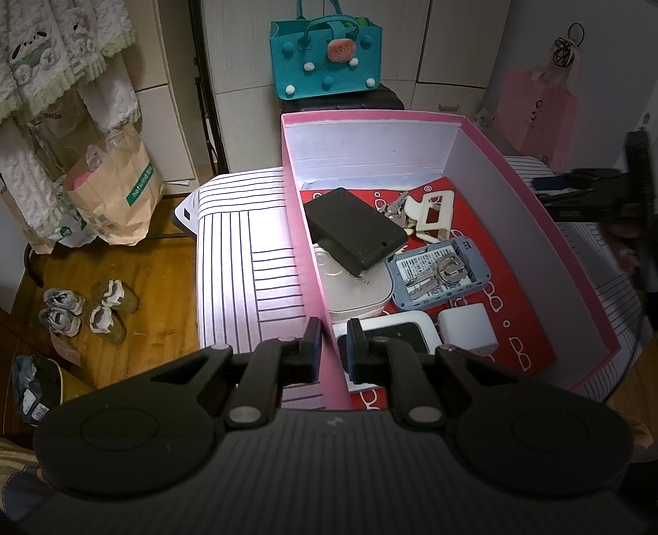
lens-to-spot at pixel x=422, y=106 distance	106.8 cm
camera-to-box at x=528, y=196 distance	23.4 cm
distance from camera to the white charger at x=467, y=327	22.5 cm
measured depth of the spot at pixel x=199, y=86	100.1 cm
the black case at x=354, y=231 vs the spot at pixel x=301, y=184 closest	The black case at x=354, y=231
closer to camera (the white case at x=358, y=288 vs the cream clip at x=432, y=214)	The white case
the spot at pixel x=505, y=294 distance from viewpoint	25.8 cm
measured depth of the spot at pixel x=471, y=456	4.4 cm
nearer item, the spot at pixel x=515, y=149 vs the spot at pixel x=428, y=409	The spot at pixel x=428, y=409
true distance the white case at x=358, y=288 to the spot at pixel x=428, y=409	19.0 cm
